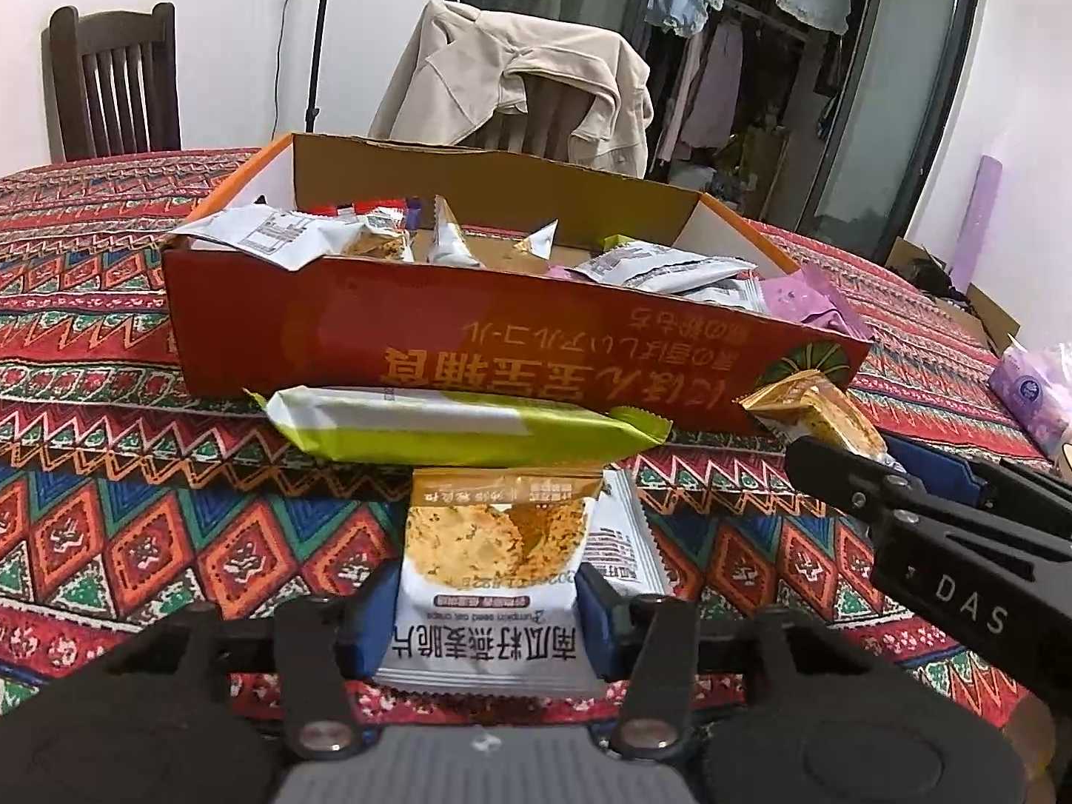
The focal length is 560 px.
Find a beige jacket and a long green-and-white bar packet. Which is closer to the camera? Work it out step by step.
Beige jacket: at (523, 70), depth ≈ 94.8 cm
Long green-and-white bar packet: at (449, 431), depth ≈ 18.7 cm
Compare the depths: 18.7 < 94.8
Answer: long green-and-white bar packet
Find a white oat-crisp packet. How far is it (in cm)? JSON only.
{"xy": [488, 575], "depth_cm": 14.9}
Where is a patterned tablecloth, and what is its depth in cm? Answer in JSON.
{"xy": [49, 523], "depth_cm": 15.3}
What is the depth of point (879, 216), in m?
2.085
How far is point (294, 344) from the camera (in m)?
0.203
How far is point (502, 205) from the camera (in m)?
0.392
